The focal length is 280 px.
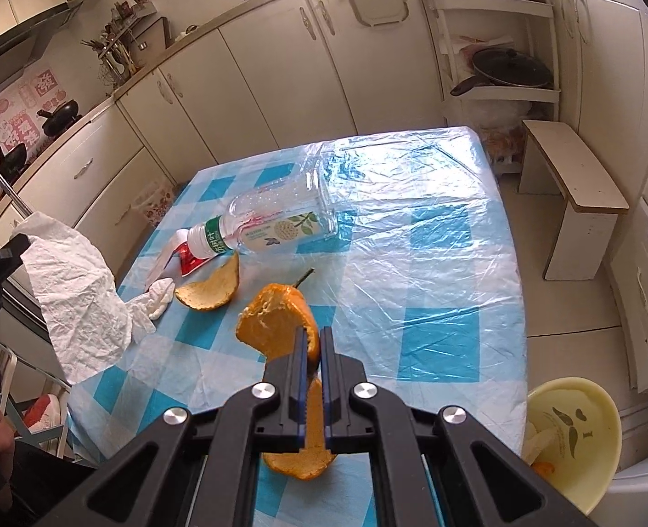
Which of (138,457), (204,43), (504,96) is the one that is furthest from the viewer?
(204,43)

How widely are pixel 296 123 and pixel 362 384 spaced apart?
1.184 m

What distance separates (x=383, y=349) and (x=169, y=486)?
164 millimetres

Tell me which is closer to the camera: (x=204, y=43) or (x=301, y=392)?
(x=301, y=392)

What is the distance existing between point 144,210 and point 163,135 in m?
0.440

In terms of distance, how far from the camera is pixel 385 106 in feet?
3.073

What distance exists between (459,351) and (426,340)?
0.025 meters

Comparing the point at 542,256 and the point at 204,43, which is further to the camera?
the point at 204,43

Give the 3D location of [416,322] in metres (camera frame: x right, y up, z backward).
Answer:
(0.066, -0.042, -0.190)

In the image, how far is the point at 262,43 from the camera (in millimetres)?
798

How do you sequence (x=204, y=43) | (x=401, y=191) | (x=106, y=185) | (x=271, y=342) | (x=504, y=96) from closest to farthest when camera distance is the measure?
(x=271, y=342) < (x=401, y=191) < (x=504, y=96) < (x=204, y=43) < (x=106, y=185)

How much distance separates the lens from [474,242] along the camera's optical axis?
0.214m

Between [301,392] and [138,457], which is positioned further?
[301,392]

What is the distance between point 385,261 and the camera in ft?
0.770

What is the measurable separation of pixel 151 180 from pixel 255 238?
4.707 feet

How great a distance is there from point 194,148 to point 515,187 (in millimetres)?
1433

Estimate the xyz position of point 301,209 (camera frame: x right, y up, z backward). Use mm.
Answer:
(-19, 47, -243)

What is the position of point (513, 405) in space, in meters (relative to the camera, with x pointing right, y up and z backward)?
(0.116, -0.085, -0.127)

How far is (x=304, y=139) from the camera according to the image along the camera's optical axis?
1134 mm

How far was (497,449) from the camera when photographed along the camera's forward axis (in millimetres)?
49

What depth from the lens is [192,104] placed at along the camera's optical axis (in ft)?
3.423

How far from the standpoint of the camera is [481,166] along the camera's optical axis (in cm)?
26.5

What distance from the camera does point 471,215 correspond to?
231 mm
